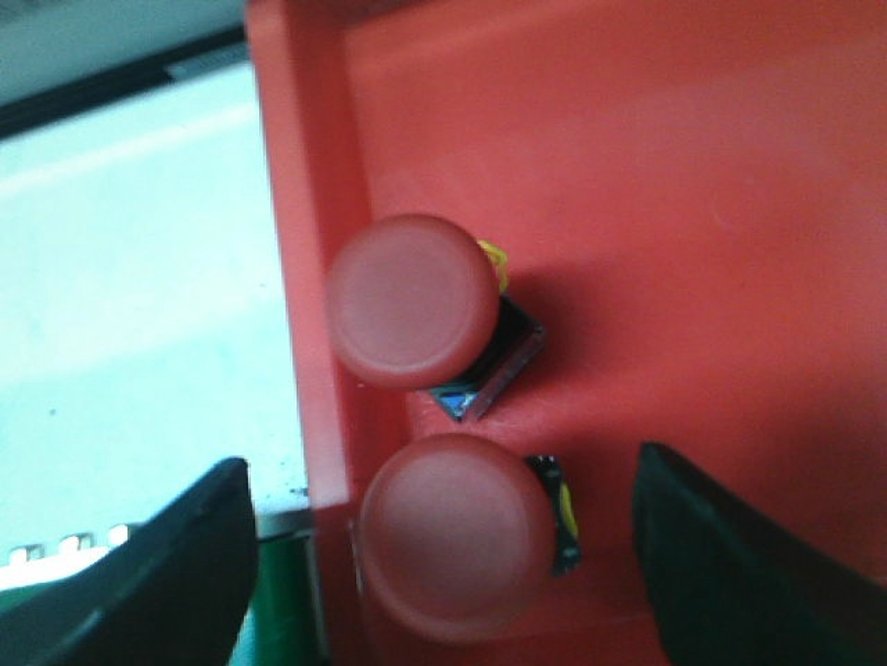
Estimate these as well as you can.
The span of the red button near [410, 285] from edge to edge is 3.7 cm.
